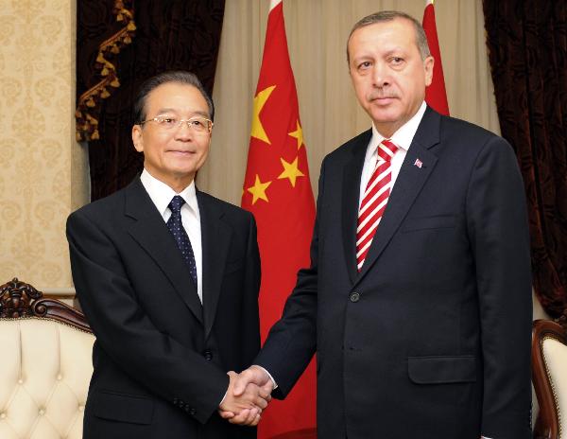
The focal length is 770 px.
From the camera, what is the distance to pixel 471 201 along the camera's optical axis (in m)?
1.88

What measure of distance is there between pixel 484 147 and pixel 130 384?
1.10 meters

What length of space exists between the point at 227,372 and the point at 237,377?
50 mm

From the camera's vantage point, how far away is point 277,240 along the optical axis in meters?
3.73

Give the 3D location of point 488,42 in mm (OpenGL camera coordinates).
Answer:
(1139, 987, -4266)

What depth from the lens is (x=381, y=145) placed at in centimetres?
212

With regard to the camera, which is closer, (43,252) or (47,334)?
(47,334)

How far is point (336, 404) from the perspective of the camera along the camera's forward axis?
1.98 meters

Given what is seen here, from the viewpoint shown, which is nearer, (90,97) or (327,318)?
(327,318)

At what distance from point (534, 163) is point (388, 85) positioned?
2.39 metres

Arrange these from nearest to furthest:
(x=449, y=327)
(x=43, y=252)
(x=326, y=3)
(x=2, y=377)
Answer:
(x=449, y=327) → (x=2, y=377) → (x=43, y=252) → (x=326, y=3)

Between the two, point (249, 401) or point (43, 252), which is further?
point (43, 252)

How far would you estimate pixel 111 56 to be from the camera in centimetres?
397

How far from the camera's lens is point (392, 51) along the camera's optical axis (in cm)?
208

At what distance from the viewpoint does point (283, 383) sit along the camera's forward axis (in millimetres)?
2246

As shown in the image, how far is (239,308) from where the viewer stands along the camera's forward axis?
2.20 meters

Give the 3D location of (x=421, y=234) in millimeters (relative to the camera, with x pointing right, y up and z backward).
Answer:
(347, -37, -1918)

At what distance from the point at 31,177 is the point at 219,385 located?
206 cm

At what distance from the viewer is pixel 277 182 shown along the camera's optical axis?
3785 millimetres

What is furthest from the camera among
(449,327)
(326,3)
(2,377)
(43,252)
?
(326,3)

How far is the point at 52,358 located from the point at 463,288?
1.78 metres

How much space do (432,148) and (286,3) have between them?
2.58 meters

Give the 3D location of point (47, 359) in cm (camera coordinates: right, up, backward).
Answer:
(-92, -54, -298)
